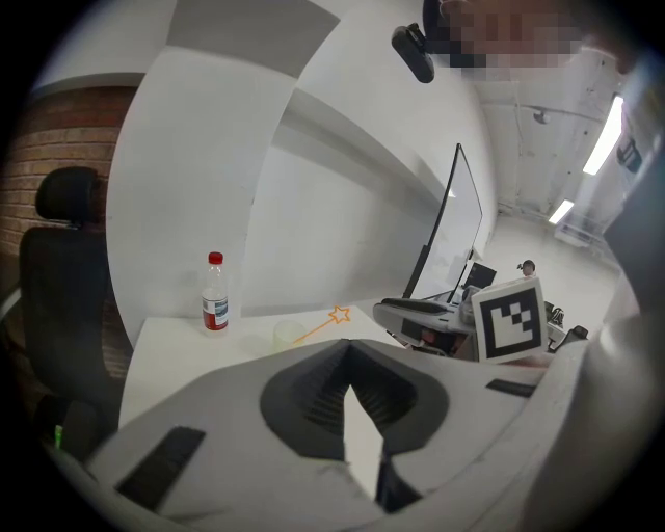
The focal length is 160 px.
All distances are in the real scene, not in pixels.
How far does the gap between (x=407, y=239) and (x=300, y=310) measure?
0.879 metres

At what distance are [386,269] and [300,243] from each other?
2.179 feet

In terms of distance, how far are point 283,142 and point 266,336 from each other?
0.629 meters

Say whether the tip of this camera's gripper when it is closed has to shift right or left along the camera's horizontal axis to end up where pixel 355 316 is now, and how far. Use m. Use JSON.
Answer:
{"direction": "right", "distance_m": 0.071}

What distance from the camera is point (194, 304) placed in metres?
0.333

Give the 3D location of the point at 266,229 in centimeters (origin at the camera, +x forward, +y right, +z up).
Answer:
(54.0, -26.0, 12.9)

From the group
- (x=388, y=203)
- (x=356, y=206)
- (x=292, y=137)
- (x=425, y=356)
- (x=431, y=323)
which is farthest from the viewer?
(x=388, y=203)

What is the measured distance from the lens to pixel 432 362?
0.064 metres

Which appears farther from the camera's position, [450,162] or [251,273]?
[450,162]

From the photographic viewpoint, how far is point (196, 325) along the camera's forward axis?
1.055ft

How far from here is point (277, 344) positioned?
1.002 feet

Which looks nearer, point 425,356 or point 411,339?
point 425,356

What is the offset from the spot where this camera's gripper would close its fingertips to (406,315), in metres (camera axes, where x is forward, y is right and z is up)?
(0.053, 0.070, -0.004)

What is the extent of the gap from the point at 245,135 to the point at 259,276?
0.484m

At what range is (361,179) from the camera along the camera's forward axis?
684 mm

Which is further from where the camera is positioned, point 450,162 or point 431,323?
point 450,162

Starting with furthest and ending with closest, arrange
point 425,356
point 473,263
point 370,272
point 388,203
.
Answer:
1. point 473,263
2. point 370,272
3. point 388,203
4. point 425,356

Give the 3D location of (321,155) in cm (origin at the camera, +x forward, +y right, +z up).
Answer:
(54.4, -6.2, 43.0)

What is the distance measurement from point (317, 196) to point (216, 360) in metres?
0.624

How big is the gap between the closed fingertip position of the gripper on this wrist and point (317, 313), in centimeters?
50.3

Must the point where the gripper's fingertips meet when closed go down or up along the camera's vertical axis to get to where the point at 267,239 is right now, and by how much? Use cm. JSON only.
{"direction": "up", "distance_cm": 14.6}

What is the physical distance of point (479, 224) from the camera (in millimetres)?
1328

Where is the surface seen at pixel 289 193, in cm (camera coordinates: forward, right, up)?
(53.9, -17.7, 26.1)

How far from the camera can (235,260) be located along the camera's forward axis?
36.4 cm

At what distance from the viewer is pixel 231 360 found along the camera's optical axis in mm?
286

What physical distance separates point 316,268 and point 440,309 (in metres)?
0.613

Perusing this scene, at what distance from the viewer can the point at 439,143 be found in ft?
2.300
